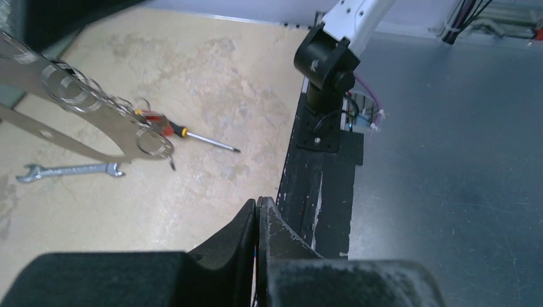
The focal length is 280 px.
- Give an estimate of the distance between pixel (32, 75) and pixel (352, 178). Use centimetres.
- 38.9 centimeters.
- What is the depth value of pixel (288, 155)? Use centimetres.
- 46.1 centimeters.
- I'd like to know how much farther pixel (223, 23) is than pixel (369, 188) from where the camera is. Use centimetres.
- 22.9 centimeters.
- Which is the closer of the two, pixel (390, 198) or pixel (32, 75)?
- Pixel (32, 75).
